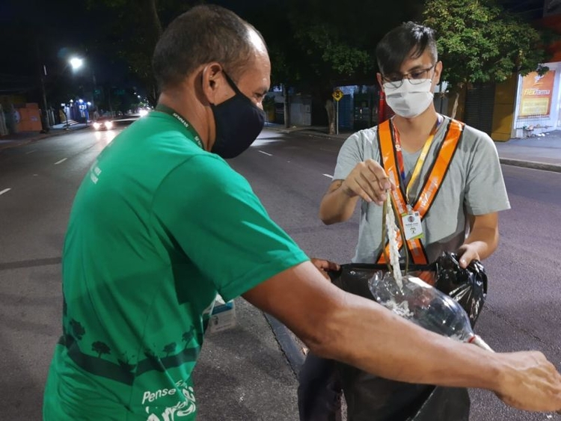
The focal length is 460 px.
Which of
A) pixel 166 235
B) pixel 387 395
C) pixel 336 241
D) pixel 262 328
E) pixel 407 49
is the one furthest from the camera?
pixel 336 241

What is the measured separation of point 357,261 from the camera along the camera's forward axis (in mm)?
2188

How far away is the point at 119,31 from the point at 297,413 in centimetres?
2496

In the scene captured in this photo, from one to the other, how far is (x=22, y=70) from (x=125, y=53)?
22328 millimetres

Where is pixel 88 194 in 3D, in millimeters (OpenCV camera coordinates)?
(-428, -35, 1017)

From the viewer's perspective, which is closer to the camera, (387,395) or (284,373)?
(387,395)

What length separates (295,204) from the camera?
8109mm

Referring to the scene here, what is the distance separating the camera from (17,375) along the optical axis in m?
3.14

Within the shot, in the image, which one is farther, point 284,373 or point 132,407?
point 284,373

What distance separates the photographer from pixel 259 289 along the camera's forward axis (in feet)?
2.99

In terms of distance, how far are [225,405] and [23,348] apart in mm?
1805

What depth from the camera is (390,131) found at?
209cm

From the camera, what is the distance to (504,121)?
18.2 metres

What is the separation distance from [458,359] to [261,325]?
2.86 metres

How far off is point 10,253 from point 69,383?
18.4 ft

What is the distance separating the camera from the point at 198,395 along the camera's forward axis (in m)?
2.84

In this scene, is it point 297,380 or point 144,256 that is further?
point 297,380

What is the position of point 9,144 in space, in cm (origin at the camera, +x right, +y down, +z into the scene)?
(-1517, -368, 2550)

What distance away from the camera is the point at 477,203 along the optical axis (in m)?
1.99

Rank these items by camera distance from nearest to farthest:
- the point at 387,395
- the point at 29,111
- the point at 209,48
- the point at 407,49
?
the point at 209,48
the point at 387,395
the point at 407,49
the point at 29,111

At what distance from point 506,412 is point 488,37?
1559cm

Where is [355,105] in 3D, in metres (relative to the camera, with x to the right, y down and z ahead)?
(4.64, -6.47, 28.16)

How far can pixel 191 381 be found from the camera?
1.21m
